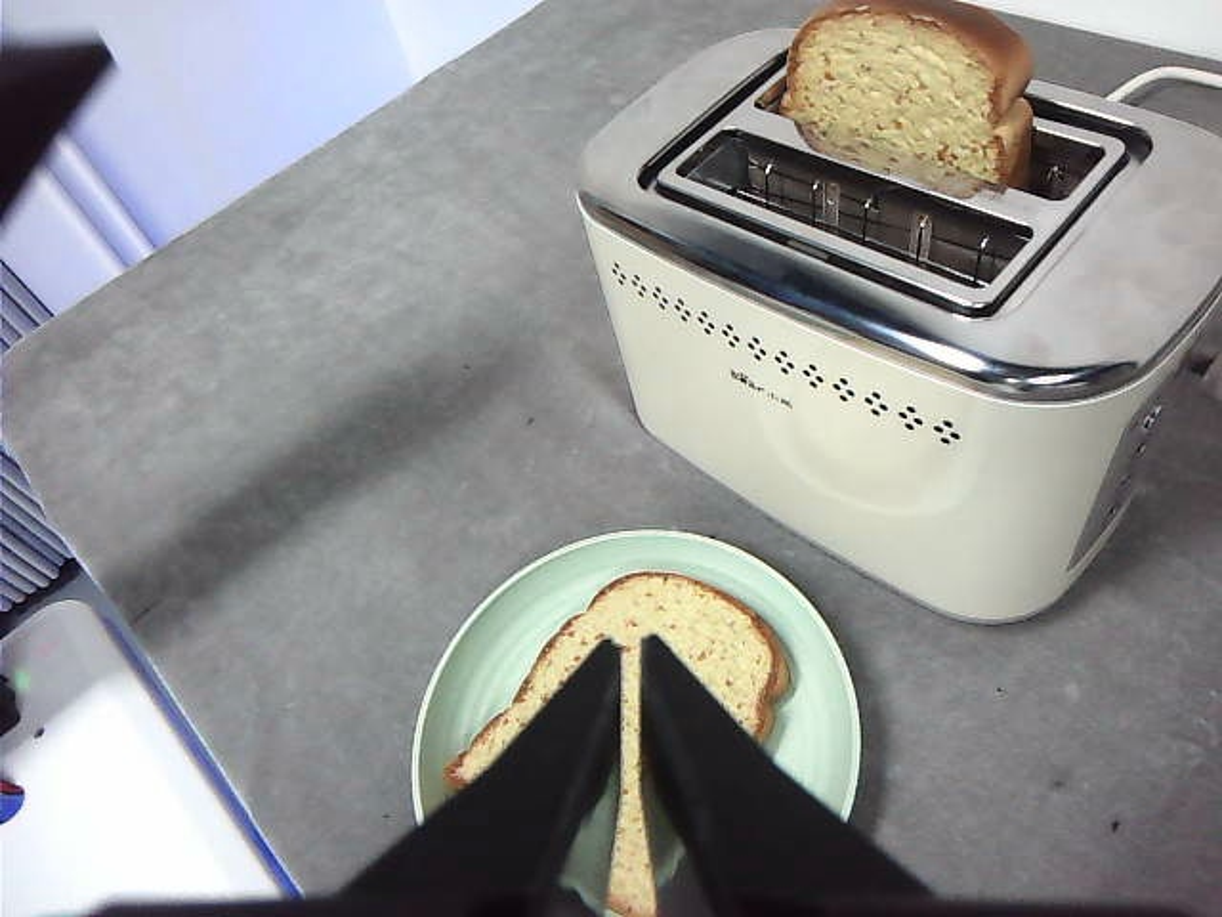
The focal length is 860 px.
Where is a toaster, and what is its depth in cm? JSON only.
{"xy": [860, 411], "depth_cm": 32.5}
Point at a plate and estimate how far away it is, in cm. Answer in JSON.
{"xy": [823, 719], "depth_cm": 39.0}
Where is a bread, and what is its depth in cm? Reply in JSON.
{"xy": [709, 640], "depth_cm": 40.8}
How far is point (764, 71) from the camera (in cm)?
39.9
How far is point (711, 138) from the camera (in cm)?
37.8
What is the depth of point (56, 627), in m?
0.526
